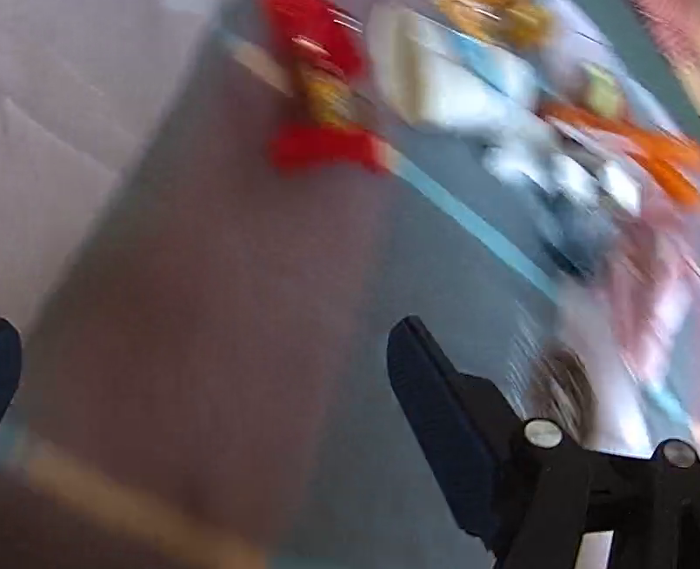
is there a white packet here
yes

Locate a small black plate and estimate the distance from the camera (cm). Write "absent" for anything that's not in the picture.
absent

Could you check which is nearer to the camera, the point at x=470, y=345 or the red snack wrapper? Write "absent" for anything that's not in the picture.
red snack wrapper

